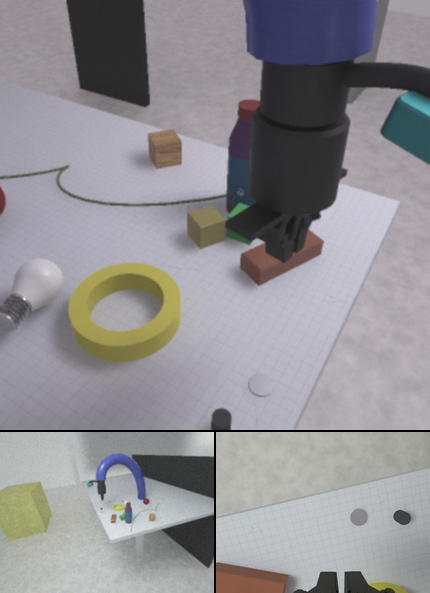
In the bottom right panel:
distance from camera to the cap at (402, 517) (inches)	9.4
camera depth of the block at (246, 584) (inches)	9.6
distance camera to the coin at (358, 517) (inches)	9.9
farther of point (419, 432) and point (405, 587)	point (419, 432)
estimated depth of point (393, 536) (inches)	10.2
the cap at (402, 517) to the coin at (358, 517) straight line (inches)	2.1
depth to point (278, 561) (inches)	10.4
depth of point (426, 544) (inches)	10.3
